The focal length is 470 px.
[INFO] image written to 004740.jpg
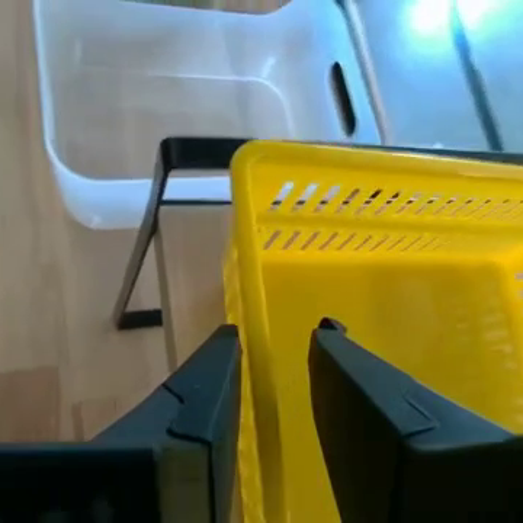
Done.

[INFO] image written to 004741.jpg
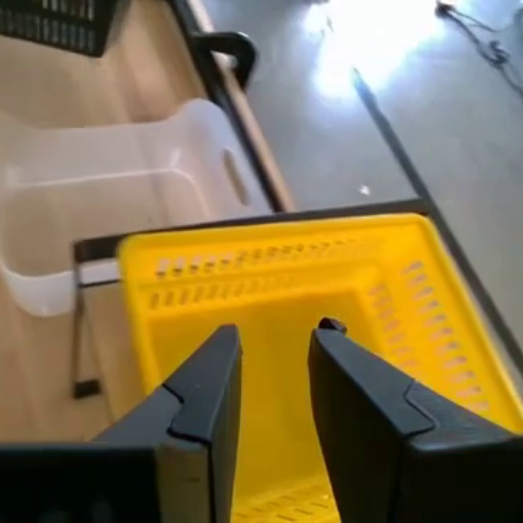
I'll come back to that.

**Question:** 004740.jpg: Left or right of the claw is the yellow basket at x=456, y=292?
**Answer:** right

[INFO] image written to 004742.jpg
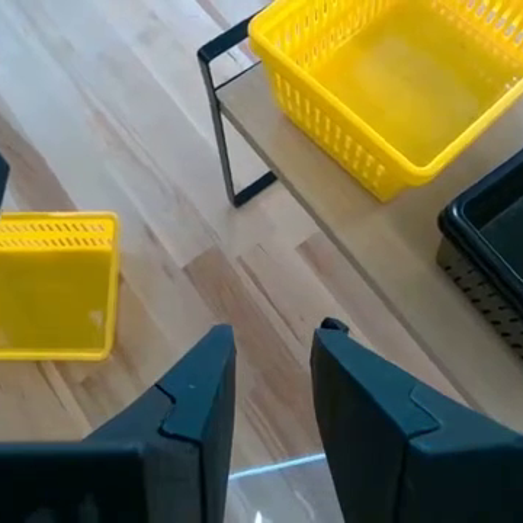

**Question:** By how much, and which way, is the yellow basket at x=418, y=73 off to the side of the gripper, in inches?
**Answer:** right: 4.0

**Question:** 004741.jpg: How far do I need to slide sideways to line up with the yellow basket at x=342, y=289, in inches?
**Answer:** right: 2.0

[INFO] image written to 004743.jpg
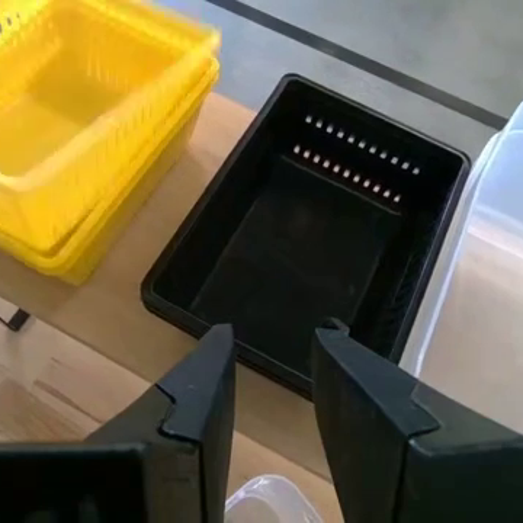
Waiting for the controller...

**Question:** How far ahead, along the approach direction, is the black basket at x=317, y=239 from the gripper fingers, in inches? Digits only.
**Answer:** 6.9

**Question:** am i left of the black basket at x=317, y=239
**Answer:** Yes.

